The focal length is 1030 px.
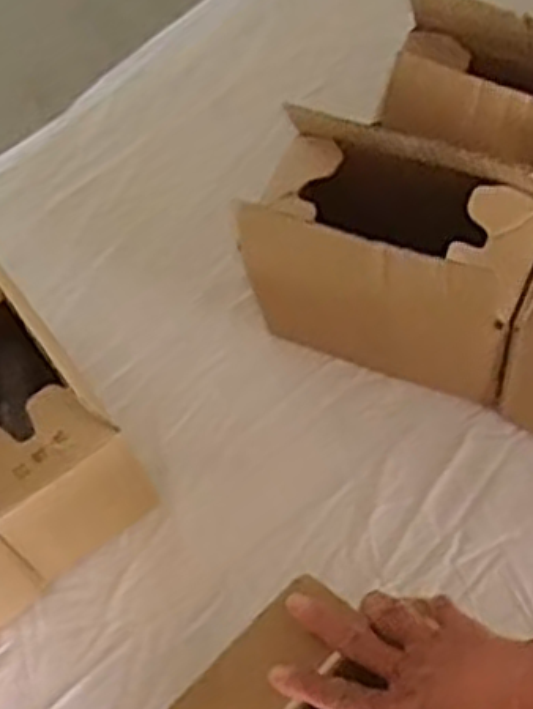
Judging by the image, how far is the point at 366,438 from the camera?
0.726 meters

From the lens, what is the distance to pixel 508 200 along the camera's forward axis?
0.642 metres

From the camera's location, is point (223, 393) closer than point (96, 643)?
No

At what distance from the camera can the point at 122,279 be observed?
2.608 ft

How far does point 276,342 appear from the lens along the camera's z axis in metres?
0.774

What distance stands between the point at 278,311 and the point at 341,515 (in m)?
0.153

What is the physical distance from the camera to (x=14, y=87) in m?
2.044

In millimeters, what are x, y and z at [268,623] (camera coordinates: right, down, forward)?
(1, 148, 552)

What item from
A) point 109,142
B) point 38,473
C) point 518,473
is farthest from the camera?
point 109,142

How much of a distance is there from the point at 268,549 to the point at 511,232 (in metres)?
0.262

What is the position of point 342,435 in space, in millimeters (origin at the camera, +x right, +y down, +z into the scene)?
(55, 59, 730)

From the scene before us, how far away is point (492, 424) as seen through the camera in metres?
0.719

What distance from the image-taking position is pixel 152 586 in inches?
27.20

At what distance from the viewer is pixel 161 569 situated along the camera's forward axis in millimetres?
696

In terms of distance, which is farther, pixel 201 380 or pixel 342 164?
pixel 201 380

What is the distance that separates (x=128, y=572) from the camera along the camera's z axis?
70.1 cm

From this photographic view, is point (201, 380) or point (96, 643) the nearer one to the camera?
point (96, 643)

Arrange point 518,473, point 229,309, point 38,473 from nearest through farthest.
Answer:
1. point 38,473
2. point 518,473
3. point 229,309

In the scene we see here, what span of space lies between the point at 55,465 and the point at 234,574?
148mm

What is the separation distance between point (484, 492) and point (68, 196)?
0.414 metres

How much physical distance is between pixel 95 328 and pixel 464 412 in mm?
278

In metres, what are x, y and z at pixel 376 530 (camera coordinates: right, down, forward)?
(0.075, 0.121, 0.690)

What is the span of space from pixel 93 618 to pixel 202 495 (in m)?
0.113
